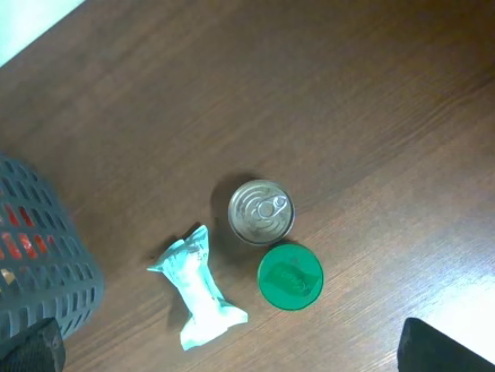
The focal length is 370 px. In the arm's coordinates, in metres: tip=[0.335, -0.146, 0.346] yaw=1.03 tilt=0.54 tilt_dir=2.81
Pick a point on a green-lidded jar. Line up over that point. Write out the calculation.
Green-lidded jar: pixel (289, 277)
Spot straight below the gripper: (266, 263)
Gap right in the image ≈ 0.023 m
Gap up in the image ≈ -0.013 m
Image right, in the arm's axes = (cos(yaw), sin(yaw)) = (cos(1.03), sin(1.03)) = (0.515, 0.857)
Image up, in the arm's axes = (-sin(yaw), cos(yaw)) = (-0.857, 0.515)
Move = gap right × image right + gap up × image up = 0.023 × (0.515, 0.857) + (-0.013) × (-0.857, 0.515) = (0.023, 0.013) m
Goal = tip + move = (0.335, -0.146) + (0.023, 0.013) = (0.358, -0.133) m
Length of the move = √(0.023² + 0.013²) = 0.026 m
Lined up already (within 0.02 m)? 0.026 ≥ 0.02, so no
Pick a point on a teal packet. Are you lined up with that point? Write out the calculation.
Teal packet: pixel (200, 291)
Spot straight below the gripper: (266, 263)
Gap right in the image ≈ -0.076 m
Gap up in the image ≈ -0.035 m
Image right, in the arm's axes = (cos(yaw), sin(yaw)) = (cos(1.03), sin(1.03)) = (0.515, 0.857)
Image up, in the arm's axes = (-sin(yaw), cos(yaw)) = (-0.857, 0.515)
Move = gap right × image right + gap up × image up = -0.076 × (0.515, 0.857) + (-0.035) × (-0.857, 0.515) = (-0.009, -0.083) m
Goal = tip + move = (0.335, -0.146) + (-0.009, -0.083) = (0.326, -0.229) m
Length of the move = √((-0.009)² + (-0.083)²) = 0.083 m
Lined up (within 0.02 m)? 0.083 ≥ 0.02, so no
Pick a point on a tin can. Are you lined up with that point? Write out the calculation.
Tin can: pixel (260, 212)
Spot straight below the gripper: (266, 263)
Gap right in the image ≈ -0.008 m
Gap up in the image ≈ 0.055 m
Image right, in the arm's axes = (cos(yaw), sin(yaw)) = (cos(1.03), sin(1.03)) = (0.515, 0.857)
Image up, in the arm's axes = (-sin(yaw), cos(yaw)) = (-0.857, 0.515)
Move = gap right × image right + gap up × image up = -0.008 × (0.515, 0.857) + 0.055 × (-0.857, 0.515) = (-0.051, 0.021) m
Goal = tip + move = (0.335, -0.146) + (-0.051, 0.021) = (0.284, -0.125) m
Length of the move = √((-0.051)² + 0.021²) = 0.055 m
Lined up (within 0.02 m)? 0.055 ≥ 0.02, so no
